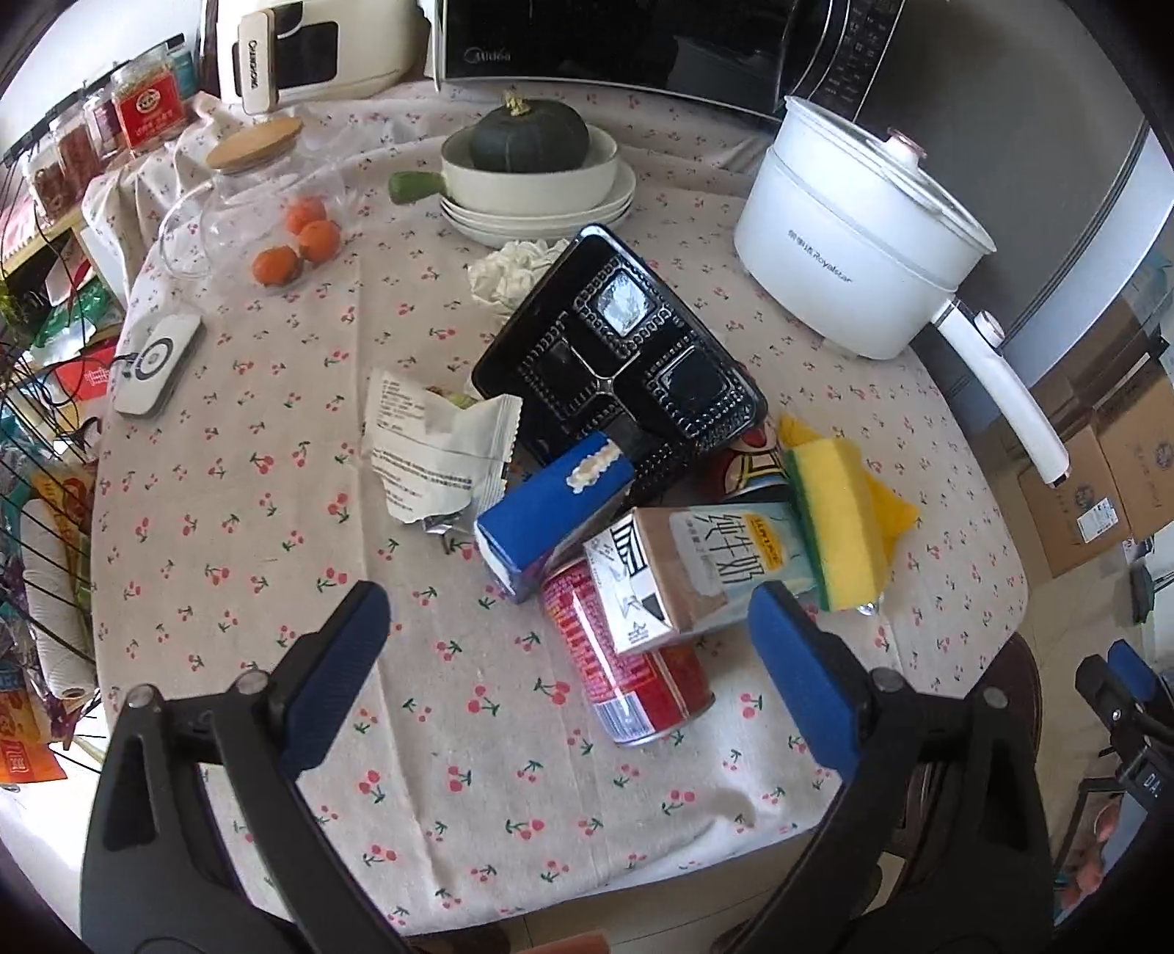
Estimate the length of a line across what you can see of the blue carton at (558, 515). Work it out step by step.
True size ≈ 2.8 cm
Endpoints: (529, 478), (579, 541)
Size in the image = sqrt((579 - 529)^2 + (541 - 478)^2) = 80 px
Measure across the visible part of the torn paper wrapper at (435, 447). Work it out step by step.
True size ≈ 6.1 cm
Endpoints: (421, 518), (445, 399)
Size in the image = sqrt((445 - 421)^2 + (518 - 399)^2) = 121 px
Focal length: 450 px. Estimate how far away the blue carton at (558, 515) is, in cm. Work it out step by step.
Distance = focal length * true size / size in the image = 450 * 2.8 / 80 = 15.8 cm
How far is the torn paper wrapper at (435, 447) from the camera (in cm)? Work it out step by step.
Distance = focal length * true size / size in the image = 450 * 6.1 / 121 = 22.7 cm
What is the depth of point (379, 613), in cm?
10.3
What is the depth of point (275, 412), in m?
0.247
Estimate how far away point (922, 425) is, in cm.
33.0
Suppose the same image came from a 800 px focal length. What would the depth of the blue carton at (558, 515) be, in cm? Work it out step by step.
Distance = focal length * true size / size in the image = 800 * 2.8 / 80 = 28.0 cm
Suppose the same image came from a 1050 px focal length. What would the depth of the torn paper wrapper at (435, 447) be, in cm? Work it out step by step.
Distance = focal length * true size / size in the image = 1050 * 6.1 / 121 = 52.9 cm
